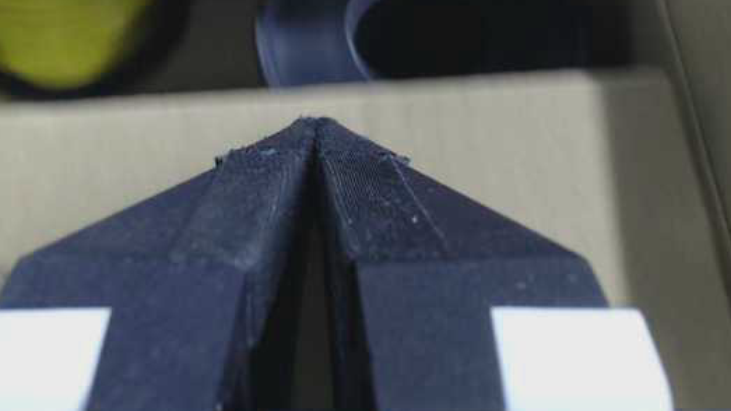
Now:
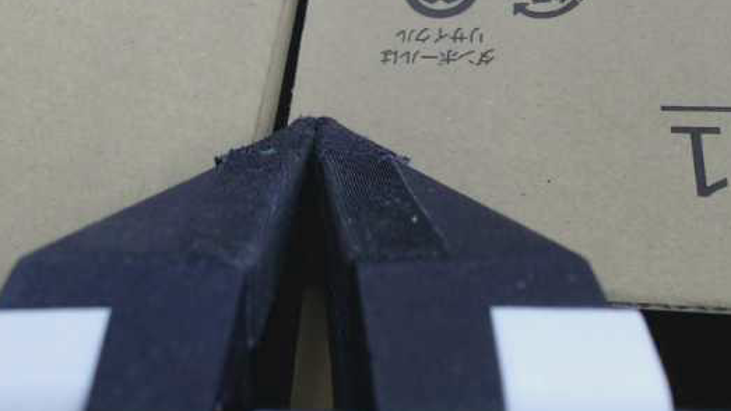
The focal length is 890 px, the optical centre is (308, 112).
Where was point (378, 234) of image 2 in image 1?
on the gripper
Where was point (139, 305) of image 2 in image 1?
on the gripper
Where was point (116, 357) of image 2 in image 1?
on the gripper
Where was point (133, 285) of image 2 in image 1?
on the gripper
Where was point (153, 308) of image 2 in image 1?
on the gripper
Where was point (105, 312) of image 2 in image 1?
on the gripper
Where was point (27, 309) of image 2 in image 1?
on the gripper
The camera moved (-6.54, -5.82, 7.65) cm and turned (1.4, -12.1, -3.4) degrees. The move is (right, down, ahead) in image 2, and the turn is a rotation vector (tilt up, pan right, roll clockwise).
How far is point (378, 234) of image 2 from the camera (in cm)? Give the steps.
Same point in image 1: it moves with the camera, so can't triangulate
Depth by eye ≈ 8.8 cm
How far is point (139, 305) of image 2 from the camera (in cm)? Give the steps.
Same point in image 1: it moves with the camera, so can't triangulate
Depth by eye ≈ 7.2 cm
